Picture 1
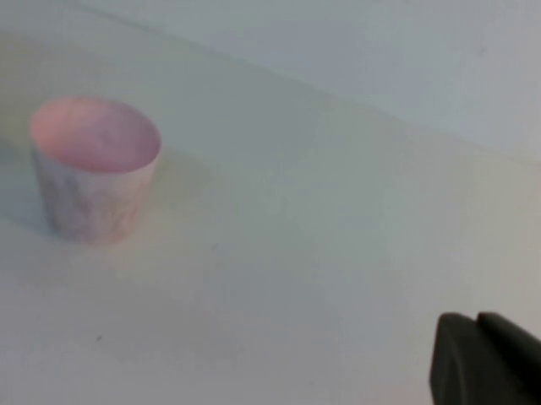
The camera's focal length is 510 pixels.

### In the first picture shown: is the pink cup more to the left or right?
Left

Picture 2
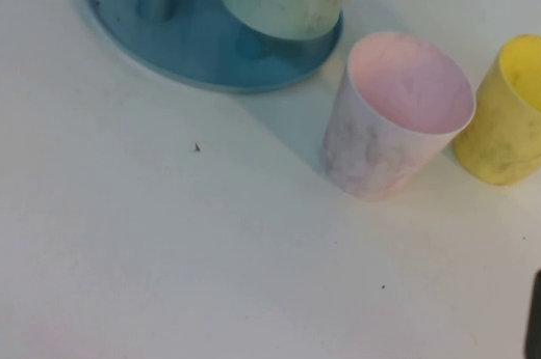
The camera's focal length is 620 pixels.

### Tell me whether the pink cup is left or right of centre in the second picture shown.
Right

